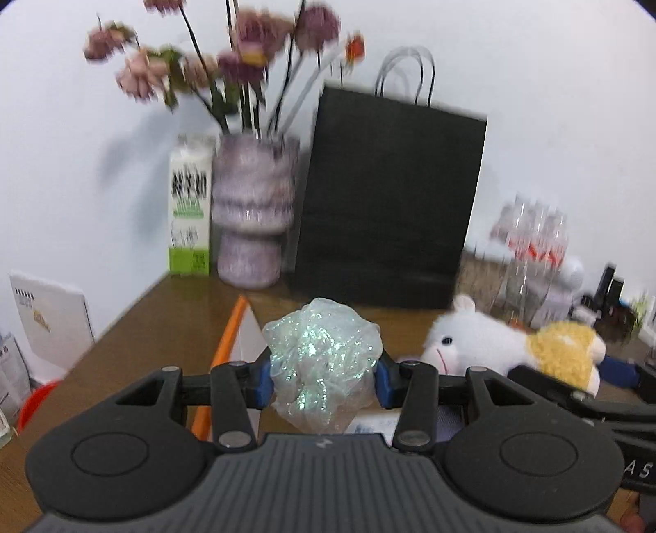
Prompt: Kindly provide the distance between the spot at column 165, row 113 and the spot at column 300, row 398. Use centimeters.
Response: Approximately 60.1 centimeters.

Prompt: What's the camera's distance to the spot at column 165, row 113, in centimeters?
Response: Approximately 48.0 centimeters.

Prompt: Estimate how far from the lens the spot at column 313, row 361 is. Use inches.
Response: Approximately 4.6 inches.

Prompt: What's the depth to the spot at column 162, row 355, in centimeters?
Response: Approximately 30.4 centimeters.

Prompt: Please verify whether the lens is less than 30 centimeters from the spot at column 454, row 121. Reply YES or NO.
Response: NO.

